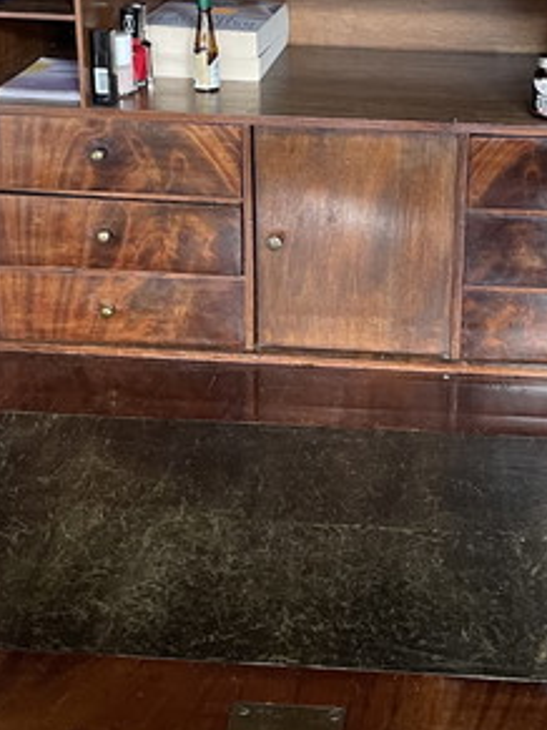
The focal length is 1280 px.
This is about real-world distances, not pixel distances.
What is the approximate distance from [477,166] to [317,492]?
1.23 ft

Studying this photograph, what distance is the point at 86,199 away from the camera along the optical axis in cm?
139

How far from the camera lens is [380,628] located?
1.03m

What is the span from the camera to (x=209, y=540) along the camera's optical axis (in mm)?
1137

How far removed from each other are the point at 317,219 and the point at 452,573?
436 mm

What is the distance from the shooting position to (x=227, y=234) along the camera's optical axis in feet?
4.51

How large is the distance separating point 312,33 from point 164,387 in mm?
479

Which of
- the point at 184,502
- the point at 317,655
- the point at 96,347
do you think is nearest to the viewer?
the point at 317,655

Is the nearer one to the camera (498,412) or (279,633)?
(279,633)

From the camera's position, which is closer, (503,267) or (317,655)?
(317,655)

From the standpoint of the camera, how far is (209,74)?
1376 mm

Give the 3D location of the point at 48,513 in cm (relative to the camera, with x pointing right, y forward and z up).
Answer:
(-20, 119, -13)

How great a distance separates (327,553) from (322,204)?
15.8 inches

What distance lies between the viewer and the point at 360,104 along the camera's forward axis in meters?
1.33

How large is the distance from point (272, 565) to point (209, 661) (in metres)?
0.12

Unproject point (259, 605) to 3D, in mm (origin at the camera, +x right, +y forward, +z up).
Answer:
(-10, 1058, -193)

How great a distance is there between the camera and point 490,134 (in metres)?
1.27

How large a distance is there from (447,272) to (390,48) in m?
0.33

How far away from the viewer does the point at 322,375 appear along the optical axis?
1.40m

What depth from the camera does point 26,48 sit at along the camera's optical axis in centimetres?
151

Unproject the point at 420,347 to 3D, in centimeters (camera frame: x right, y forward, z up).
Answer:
(16, 138, 2)

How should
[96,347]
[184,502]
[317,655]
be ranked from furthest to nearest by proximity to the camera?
[96,347]
[184,502]
[317,655]

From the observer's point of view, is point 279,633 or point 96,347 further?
point 96,347
